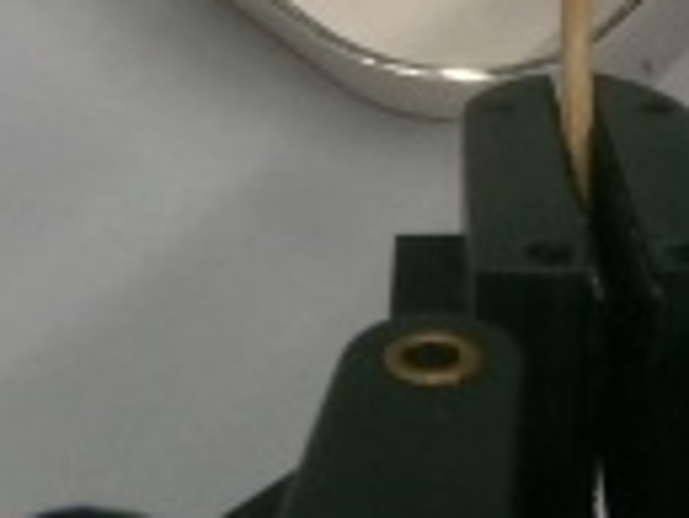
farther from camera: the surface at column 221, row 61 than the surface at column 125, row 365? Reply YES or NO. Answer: YES
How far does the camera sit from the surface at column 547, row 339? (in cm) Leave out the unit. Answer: 7.8
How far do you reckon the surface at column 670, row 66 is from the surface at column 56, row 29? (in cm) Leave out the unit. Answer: 9.7
